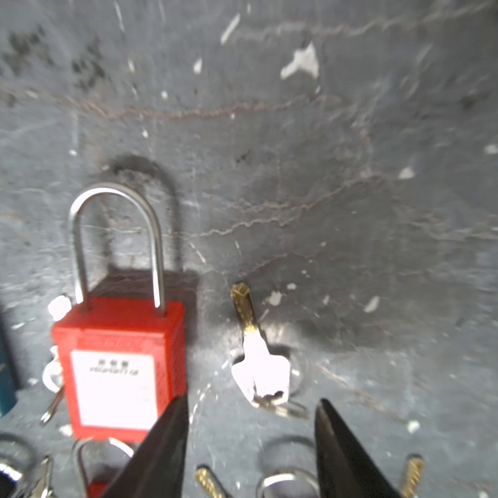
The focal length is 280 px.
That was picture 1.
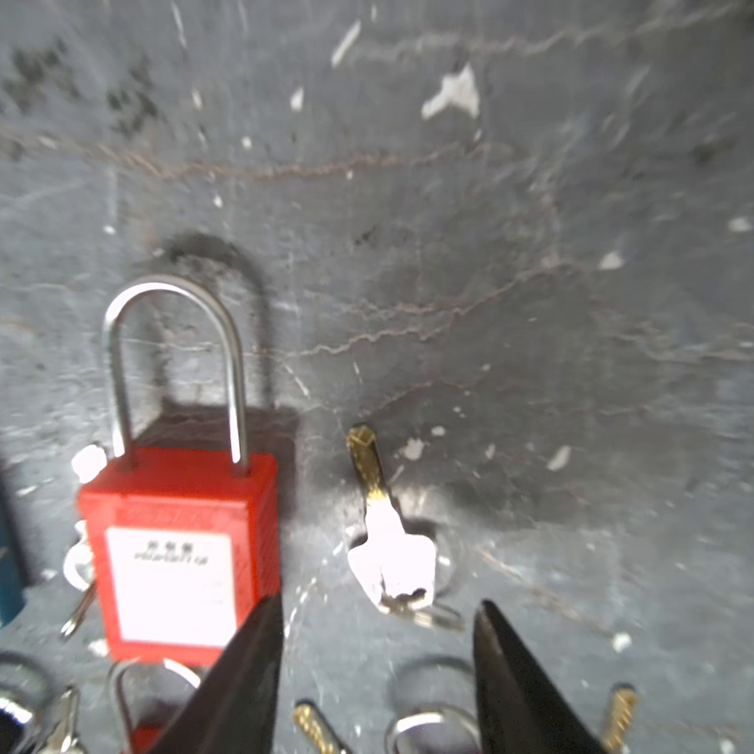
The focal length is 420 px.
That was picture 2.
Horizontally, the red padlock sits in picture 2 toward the left.
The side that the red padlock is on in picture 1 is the left.
